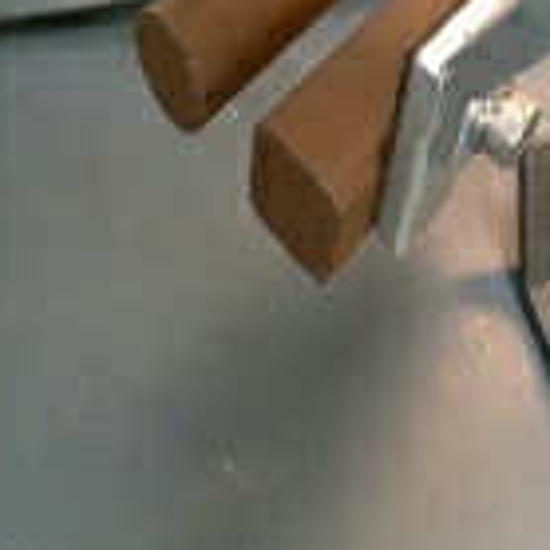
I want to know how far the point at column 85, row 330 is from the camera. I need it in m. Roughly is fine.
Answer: 0.22 m
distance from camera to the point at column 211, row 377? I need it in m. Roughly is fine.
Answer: 0.22 m
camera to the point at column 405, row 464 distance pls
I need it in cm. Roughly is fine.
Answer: 21 cm
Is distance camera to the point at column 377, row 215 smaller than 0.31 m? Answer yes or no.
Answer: Yes
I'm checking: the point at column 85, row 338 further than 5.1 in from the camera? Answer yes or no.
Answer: Yes
